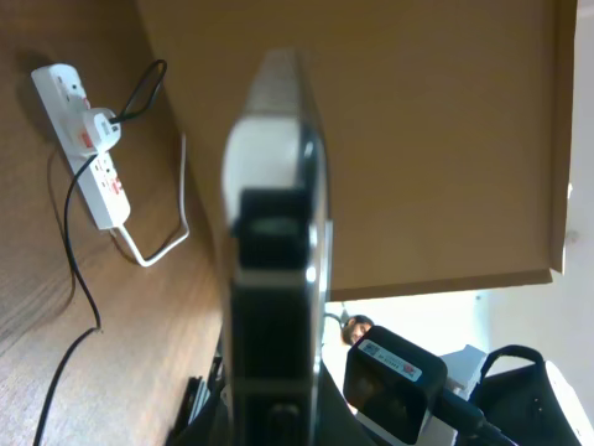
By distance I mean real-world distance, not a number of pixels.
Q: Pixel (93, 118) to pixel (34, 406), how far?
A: 30.6 cm
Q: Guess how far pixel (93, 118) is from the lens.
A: 45.3 cm
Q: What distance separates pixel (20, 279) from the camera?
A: 38.0 cm
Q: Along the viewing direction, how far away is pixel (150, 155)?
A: 71.4 cm
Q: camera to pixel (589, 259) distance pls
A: 287.6 cm
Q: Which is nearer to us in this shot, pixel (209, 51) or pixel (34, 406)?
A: pixel (34, 406)
